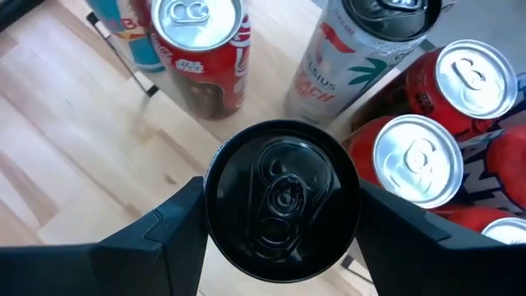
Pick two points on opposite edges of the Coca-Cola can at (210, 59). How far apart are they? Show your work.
Actual size ~ 5.6 cm
Endpoints: (161, 59), (247, 59)
Size in the image = 247 - 161 = 86 px
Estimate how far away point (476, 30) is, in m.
1.539
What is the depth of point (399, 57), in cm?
14.4
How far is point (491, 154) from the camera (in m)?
0.178
